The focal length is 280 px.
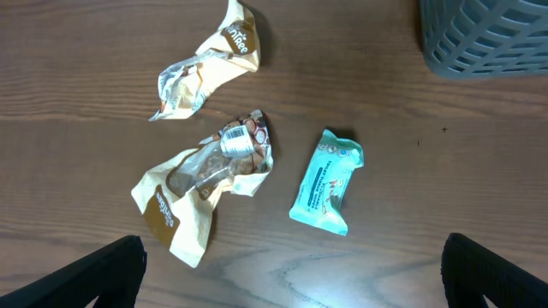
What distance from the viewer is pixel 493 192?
1.128 ft

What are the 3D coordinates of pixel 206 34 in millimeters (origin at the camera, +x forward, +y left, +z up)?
(436, 109, 188)

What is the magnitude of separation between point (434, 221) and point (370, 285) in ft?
0.376

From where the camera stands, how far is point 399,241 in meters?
0.351

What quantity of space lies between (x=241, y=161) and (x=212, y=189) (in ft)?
0.192

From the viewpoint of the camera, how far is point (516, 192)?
0.340 meters

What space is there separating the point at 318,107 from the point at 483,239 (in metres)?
0.265

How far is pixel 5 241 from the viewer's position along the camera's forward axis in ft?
1.422

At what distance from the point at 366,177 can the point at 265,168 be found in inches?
5.27

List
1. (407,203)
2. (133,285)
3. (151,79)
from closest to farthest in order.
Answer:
(133,285) → (407,203) → (151,79)

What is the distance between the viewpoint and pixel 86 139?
440mm

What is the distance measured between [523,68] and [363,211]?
0.795 feet

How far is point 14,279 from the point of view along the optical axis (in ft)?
1.383

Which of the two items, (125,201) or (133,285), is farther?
(125,201)

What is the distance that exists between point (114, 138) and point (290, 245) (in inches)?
12.45

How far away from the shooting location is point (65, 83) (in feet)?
1.518

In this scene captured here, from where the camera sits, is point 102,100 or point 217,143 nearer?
point 217,143

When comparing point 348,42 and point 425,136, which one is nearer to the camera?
point 425,136

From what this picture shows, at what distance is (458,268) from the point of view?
0.275 ft

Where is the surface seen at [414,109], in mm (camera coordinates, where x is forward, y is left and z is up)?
(372, -187, 60)

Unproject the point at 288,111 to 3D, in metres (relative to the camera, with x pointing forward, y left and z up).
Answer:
(0.398, -0.017, 0.061)

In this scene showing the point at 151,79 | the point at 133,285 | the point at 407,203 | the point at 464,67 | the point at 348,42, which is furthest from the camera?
the point at 151,79

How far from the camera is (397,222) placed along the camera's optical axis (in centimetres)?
35.5
